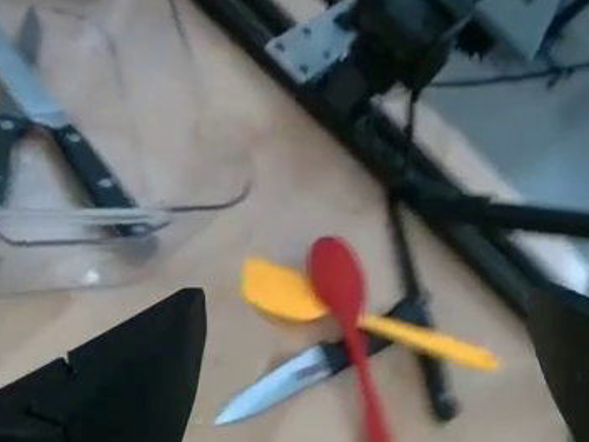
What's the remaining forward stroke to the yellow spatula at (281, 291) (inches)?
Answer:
9.4 in
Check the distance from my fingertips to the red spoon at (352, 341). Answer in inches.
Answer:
10.7 in
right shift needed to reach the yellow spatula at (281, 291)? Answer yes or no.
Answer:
no
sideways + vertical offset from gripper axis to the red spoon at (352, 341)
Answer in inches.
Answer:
0.6 in right, then 6.2 in down
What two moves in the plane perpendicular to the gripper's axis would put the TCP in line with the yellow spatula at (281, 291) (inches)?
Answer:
1.3 in left, then 5.0 in down
